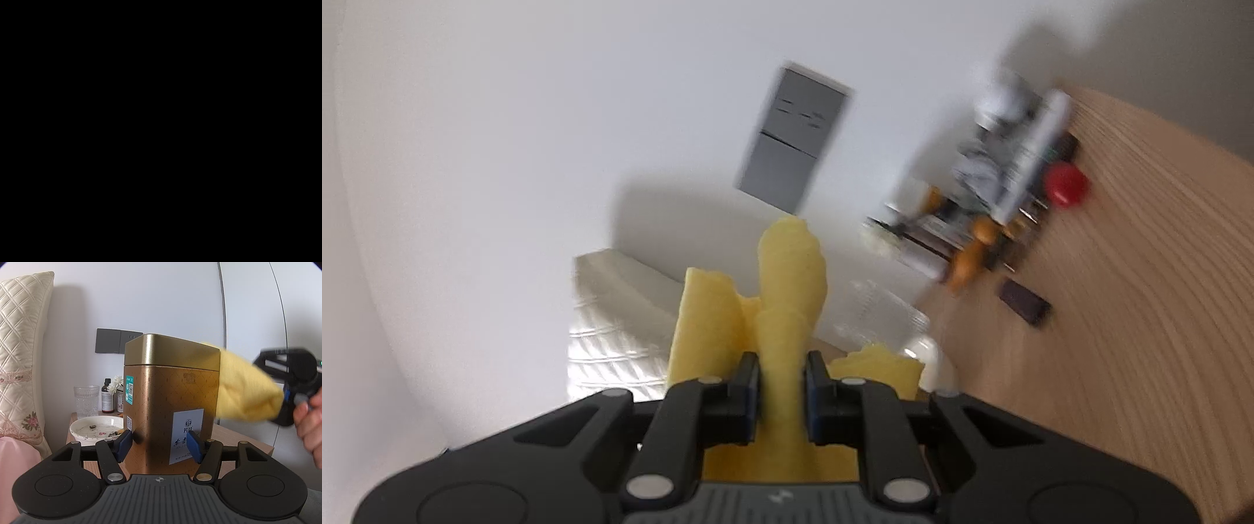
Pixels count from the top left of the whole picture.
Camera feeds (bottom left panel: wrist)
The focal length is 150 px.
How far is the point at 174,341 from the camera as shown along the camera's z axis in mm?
118

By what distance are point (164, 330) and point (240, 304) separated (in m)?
0.456

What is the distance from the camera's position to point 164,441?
0.135 m

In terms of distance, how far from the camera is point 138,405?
5.03 inches

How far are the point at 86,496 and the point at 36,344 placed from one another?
1.400 feet

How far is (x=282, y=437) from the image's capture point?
48.7 cm

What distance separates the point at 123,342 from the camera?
1.611 feet

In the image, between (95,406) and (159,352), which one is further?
(95,406)

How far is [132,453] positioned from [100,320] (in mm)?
466

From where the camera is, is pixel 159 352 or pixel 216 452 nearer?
pixel 216 452

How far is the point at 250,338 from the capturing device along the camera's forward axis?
1.958 ft

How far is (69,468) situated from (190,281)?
817mm

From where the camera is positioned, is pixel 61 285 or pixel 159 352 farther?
pixel 61 285

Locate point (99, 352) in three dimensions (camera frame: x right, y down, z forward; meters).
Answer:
(-0.201, -0.153, 0.457)

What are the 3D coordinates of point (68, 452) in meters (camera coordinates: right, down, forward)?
(-0.058, 0.034, 0.079)

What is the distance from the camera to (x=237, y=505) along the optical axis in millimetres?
42

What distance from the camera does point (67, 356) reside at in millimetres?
409

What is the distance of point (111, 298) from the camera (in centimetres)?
43.5

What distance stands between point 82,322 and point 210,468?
526 mm

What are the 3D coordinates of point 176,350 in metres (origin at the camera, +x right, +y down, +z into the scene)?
(0.013, -0.039, 0.120)

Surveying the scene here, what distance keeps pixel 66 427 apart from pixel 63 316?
37.1 cm

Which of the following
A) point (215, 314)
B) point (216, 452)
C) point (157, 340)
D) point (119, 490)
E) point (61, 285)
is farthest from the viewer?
point (215, 314)

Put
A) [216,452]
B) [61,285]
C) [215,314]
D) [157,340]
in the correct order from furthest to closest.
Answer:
[215,314] > [61,285] > [157,340] > [216,452]
